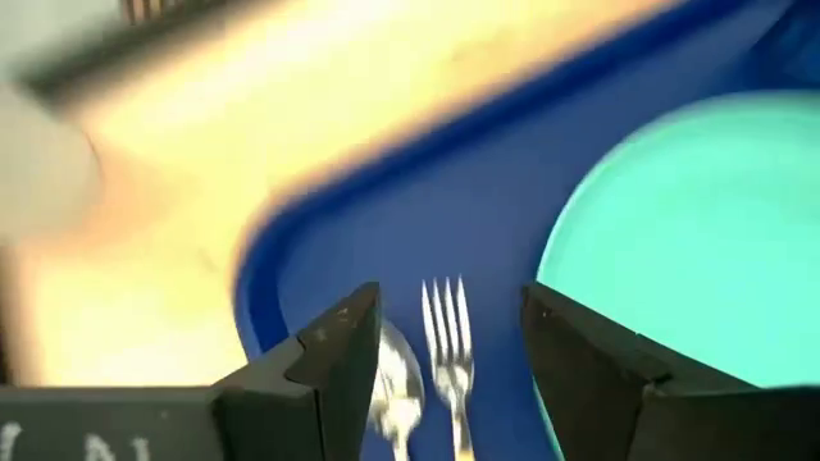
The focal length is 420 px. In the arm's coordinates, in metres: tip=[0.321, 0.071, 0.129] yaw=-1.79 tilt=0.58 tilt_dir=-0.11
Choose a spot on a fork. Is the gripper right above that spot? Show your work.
Fork: at (446, 336)
Where the gripper would land: (448, 320)
Gap right in the image: about -0.001 m
Gap up in the image: about -0.009 m
Image right, in the arm's axes = (cos(yaw), sin(yaw)) = (cos(-1.79), sin(-1.79)) = (-0.217, -0.976)
Image up, in the arm's axes = (-sin(yaw), cos(yaw)) = (0.976, -0.217)
Move = gap right * image right + gap up * image up = -0.001 * (-0.217, -0.976) + (-0.009) * (0.976, -0.217) = (-0.009, 0.003) m
Target = tip + move = (0.321, 0.071) + (-0.009, 0.003) = (0.312, 0.074) m
Distance to move = sqrt((-0.009)^2 + 0.003^2) = 0.009 m
Lined up (within 0.02 m)? 0.009 < 0.02, so yes
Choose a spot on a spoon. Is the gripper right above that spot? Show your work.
Spoon: at (393, 377)
Where the gripper would land: (448, 320)
Gap right in the image: about -0.031 m
Gap up in the image: about -0.031 m
Image right, in the arm's axes = (cos(yaw), sin(yaw)) = (cos(-1.79), sin(-1.79)) = (-0.217, -0.976)
Image up, in the arm's axes = (-sin(yaw), cos(yaw)) = (0.976, -0.217)
Move = gap right * image right + gap up * image up = -0.031 * (-0.217, -0.976) + (-0.031) * (0.976, -0.217) = (-0.024, 0.037) m
Target = tip + move = (0.321, 0.071) + (-0.024, 0.037) = (0.297, 0.108) m
Distance to move = sqrt((-0.024)^2 + 0.037^2) = 0.044 m
Lined up (within 0.02 m)? 0.044 >= 0.02, so no
